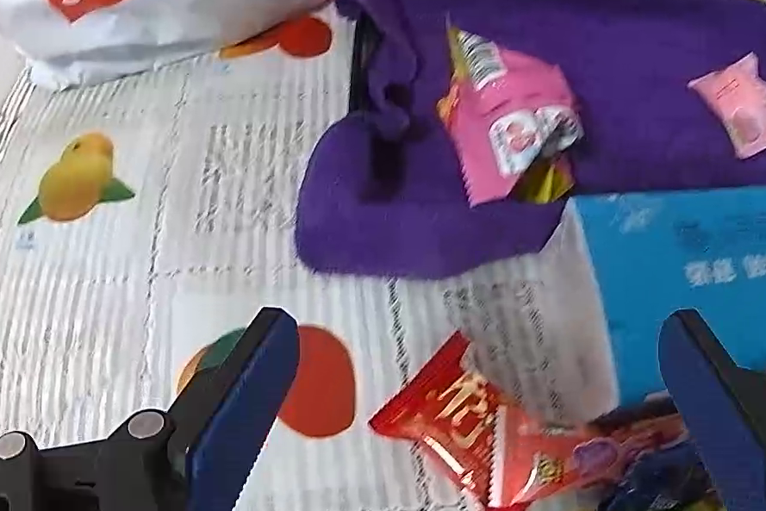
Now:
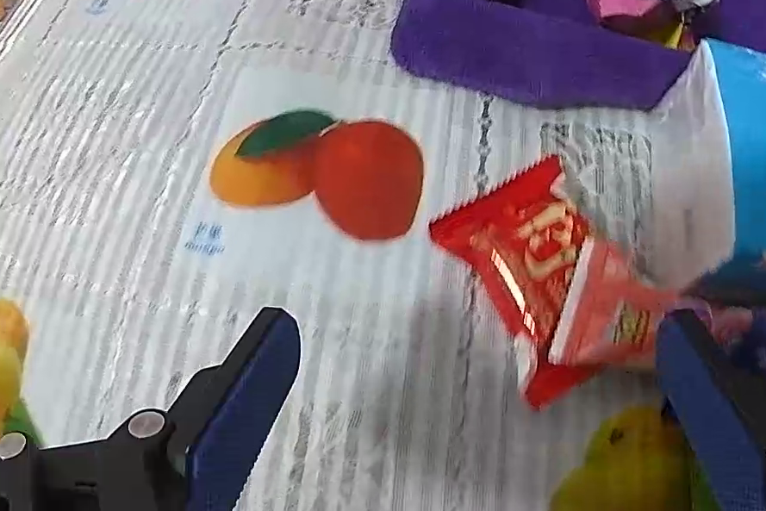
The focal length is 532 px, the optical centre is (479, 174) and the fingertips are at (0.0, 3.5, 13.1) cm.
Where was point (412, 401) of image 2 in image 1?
out of view
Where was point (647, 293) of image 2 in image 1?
[558, 440]
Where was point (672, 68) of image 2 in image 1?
[548, 220]
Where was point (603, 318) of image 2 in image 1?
[526, 468]
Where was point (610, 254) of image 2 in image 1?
[521, 415]
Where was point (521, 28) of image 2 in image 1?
[405, 225]
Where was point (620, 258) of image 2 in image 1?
[530, 416]
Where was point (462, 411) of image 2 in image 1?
out of view
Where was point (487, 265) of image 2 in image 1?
[423, 445]
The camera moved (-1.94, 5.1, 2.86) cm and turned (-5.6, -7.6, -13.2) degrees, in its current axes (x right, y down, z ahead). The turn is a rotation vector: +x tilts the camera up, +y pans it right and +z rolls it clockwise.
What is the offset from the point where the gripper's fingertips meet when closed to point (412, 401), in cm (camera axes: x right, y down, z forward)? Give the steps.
Match in image 1: out of view, so can't triangulate
Depth by eye ≈ 15.5 cm
Right of the camera ≈ -2.1 cm
Down from the camera ≈ 7.1 cm
Offset = (right, down, depth) − fingertips = (-2.1, 7.1, 15.5) − (0.0, 3.5, 13.1) = (-2.1, 3.6, 2.4) cm
Is that point where the fingertips would close? no
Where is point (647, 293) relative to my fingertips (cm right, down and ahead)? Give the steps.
Match in image 1: (558, 440)
Lens distortion: too large to triangulate
Depth by eye ≈ 15.2 cm
Right of the camera ≈ 5.1 cm
Down from the camera ≈ 3.6 cm
Offset = (right, down, depth) − fingertips = (5.1, 3.6, 15.2) − (0.0, 3.5, 13.1) = (5.1, 0.1, 2.1) cm
Is that point where the fingertips would close? no
